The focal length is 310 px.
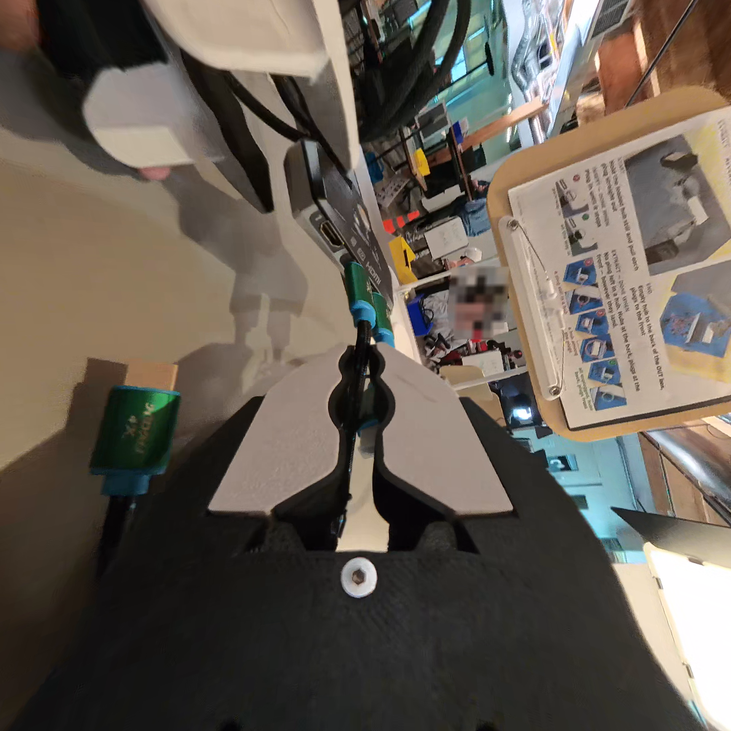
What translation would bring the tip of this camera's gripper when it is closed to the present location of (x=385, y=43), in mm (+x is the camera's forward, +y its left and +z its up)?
(3261, -223, 3567)

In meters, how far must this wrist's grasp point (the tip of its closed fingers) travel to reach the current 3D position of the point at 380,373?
0.038

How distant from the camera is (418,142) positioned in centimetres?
420.2

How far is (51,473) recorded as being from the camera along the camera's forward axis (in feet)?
0.311

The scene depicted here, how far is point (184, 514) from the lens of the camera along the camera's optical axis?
0.063m

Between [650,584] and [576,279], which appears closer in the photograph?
[576,279]

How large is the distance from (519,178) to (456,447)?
0.377 metres

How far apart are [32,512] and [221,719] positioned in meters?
0.096

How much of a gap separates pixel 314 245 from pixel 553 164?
0.278 metres

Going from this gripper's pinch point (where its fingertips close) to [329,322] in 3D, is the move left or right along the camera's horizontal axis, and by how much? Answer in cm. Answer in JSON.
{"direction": "left", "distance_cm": 3.0}

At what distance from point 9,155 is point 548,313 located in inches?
16.32

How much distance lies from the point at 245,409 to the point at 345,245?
0.089m

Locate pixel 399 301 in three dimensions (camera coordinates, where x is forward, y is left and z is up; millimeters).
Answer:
(421, -47, 87)

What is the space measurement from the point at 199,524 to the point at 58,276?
4.26 inches

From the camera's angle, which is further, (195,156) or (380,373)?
(195,156)

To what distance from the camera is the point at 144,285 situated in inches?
5.23

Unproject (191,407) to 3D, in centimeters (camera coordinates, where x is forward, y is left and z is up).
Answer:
(13.9, 7.9, -1.9)

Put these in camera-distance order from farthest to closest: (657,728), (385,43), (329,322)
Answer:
(385,43) → (329,322) → (657,728)

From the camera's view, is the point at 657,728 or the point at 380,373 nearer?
the point at 657,728

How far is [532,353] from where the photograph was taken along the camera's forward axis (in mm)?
357

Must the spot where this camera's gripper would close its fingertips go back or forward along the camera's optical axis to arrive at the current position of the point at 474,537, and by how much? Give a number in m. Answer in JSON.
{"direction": "back", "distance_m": 0.085}

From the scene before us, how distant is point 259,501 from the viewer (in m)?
0.065

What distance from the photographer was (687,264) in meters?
0.317

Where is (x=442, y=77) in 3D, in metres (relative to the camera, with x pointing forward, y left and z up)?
(0.154, -0.039, 0.144)

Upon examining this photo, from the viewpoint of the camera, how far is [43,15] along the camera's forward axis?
0.323 feet

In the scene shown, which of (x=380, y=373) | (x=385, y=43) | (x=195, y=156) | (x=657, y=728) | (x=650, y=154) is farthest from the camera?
(x=385, y=43)

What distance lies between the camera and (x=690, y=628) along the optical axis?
15.69 inches
